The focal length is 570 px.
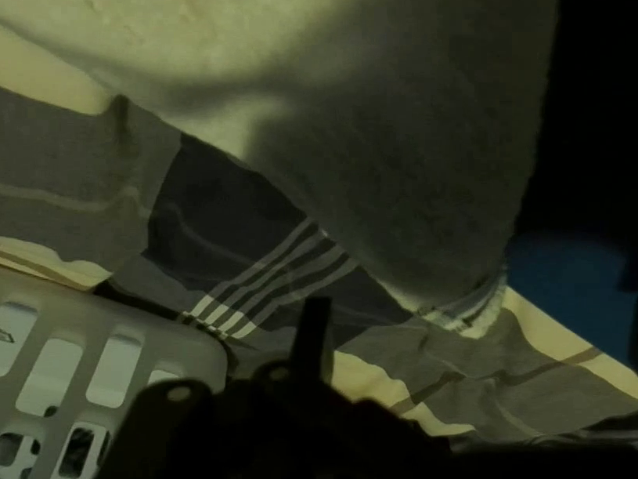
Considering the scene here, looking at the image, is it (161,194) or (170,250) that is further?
(170,250)

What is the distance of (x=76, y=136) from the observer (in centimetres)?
21.0

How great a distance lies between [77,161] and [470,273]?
155 mm

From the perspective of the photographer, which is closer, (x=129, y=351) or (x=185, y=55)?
(x=185, y=55)

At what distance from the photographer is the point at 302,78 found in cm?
13.1

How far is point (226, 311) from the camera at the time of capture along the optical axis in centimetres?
35.6

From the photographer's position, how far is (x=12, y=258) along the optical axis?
0.359m

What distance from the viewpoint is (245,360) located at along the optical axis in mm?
441

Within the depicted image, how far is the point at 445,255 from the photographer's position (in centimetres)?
15.5

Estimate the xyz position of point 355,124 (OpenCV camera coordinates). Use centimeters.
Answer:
(0.9, -2.7, 13.7)

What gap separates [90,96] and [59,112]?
0.056ft

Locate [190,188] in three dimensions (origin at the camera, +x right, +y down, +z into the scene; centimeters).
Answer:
(-5.1, -2.0, 23.8)

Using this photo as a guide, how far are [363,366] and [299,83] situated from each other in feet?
0.927

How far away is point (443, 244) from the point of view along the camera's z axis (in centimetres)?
15.3

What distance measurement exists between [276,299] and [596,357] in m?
0.168

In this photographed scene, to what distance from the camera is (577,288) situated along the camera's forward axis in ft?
0.596

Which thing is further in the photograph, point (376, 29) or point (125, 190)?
point (125, 190)

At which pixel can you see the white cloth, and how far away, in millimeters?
(374,154), 142 millimeters
